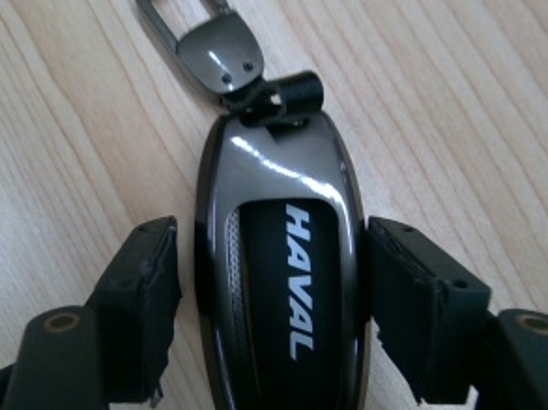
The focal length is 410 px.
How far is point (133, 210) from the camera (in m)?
0.11
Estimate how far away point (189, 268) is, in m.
0.10
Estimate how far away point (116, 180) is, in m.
0.11
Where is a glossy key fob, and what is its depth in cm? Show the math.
Position in the image: (283, 313)
Endpoints: (197, 285), (358, 278)
Size in pixels = sqrt((358 - 197)^2 + (285 - 278)^2) = 161 px
True size: about 3.3 cm
Depth = focal length * true size / size in pixels = 410 * 3.3 / 161 = 8.4 cm
